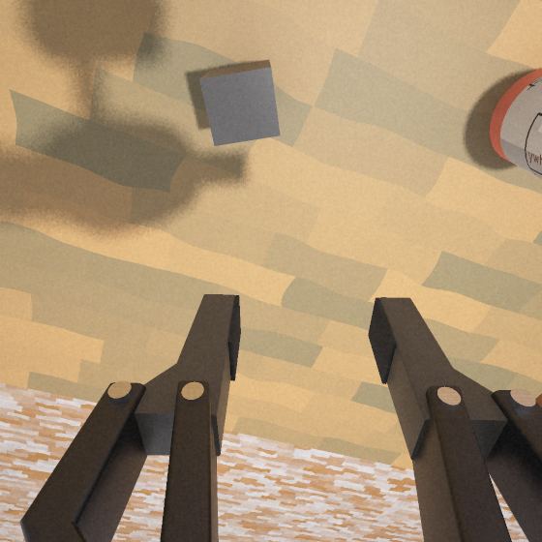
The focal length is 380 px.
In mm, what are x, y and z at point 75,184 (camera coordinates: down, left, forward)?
(-67, 151, 291)

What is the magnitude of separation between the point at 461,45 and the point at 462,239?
0.150 metres

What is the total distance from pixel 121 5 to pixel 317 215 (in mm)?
192

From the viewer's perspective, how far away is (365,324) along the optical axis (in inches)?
14.81

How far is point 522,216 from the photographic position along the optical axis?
0.315 meters

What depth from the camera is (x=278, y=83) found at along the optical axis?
0.257 meters

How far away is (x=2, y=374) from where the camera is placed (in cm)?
40.1

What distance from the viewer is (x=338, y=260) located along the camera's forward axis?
0.335 m

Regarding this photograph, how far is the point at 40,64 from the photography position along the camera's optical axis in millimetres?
247

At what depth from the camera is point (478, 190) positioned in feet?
0.990

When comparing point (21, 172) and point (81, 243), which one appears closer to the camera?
point (21, 172)

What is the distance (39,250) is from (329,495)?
209.2 centimetres

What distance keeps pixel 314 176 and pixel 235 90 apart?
103 millimetres

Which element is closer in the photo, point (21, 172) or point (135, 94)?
point (135, 94)

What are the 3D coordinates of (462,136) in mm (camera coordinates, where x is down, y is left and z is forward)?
(-99, -141, 279)

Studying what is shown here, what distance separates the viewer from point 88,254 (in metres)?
0.325

